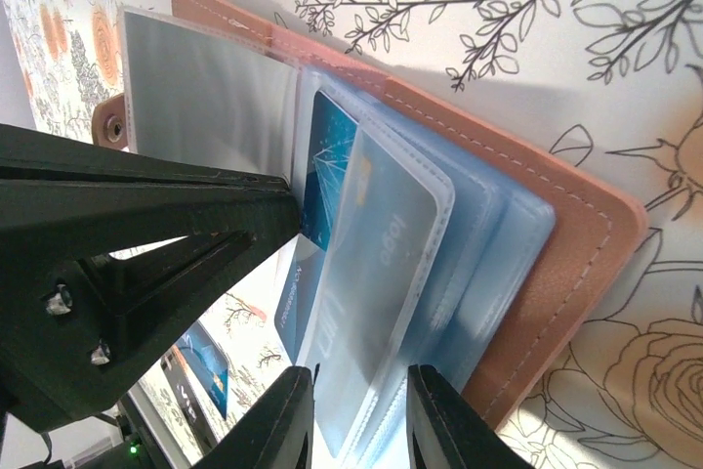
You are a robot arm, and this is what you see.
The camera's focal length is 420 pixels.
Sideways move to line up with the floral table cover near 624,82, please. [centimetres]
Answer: 3.8 centimetres right
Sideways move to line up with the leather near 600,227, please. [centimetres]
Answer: 3.7 centimetres right
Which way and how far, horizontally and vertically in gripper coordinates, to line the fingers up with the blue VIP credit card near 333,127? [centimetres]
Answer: 0.8 centimetres left and 5.3 centimetres up
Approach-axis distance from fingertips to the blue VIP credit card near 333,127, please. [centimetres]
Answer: roughly 2.9 centimetres
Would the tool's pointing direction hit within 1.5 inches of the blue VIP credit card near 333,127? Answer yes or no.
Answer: no
